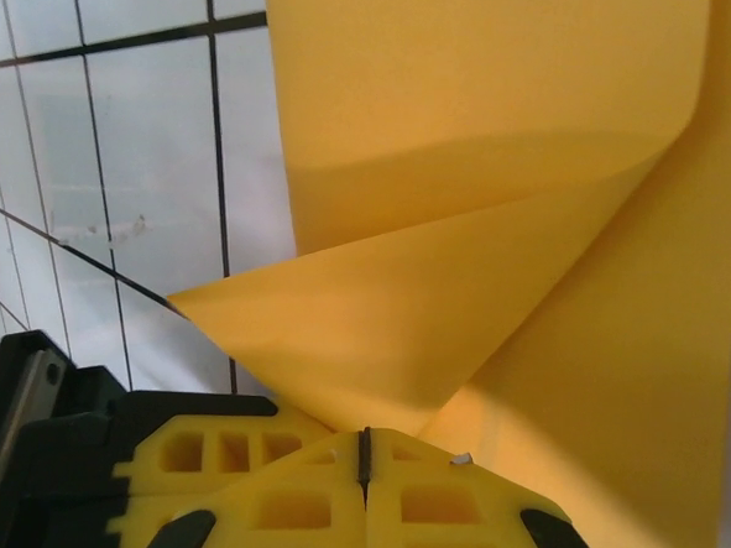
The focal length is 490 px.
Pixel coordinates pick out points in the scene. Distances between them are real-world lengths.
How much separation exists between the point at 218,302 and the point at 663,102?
3.67 inches

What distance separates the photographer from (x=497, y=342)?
0.312 feet

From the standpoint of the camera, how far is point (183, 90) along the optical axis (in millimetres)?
159

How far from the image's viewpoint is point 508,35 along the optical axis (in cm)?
8.5

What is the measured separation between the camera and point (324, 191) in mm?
124

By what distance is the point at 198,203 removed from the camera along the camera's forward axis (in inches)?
6.60

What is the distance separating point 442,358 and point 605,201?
0.141 ft

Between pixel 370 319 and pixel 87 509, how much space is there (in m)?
0.073

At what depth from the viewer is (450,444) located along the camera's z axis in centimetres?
11.5

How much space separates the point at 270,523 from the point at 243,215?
101mm

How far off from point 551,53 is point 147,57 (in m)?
0.145

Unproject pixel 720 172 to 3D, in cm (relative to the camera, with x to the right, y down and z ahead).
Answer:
(5.0, -1.4, 7.0)

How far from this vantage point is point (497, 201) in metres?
0.094

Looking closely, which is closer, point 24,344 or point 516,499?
point 516,499

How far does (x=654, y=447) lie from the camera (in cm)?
8.4

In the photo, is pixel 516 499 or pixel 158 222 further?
pixel 158 222

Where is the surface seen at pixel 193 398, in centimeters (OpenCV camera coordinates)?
(-4.4, 3.2, 12.2)

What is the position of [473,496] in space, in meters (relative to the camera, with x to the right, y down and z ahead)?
(0.015, 0.031, 0.067)

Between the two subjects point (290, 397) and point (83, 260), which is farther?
point (83, 260)

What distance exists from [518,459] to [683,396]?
36mm

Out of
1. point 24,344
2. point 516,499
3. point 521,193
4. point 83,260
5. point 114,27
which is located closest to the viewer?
point 516,499

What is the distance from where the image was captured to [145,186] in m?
0.192

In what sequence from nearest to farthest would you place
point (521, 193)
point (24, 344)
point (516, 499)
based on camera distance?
point (516, 499) → point (521, 193) → point (24, 344)
